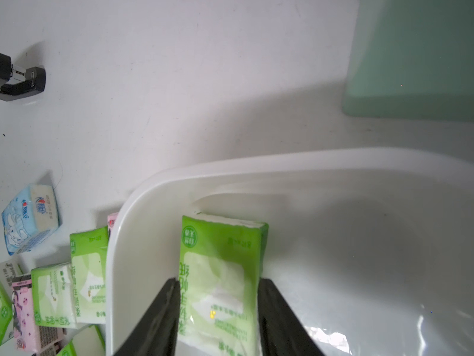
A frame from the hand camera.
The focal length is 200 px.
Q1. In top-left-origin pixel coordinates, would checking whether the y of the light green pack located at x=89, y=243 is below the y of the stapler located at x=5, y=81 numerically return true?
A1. No.

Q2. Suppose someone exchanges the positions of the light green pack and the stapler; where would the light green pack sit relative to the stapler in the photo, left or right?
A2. Left.

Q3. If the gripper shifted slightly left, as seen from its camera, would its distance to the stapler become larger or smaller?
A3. Smaller.

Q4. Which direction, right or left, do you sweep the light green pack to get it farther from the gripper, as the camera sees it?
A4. Left.

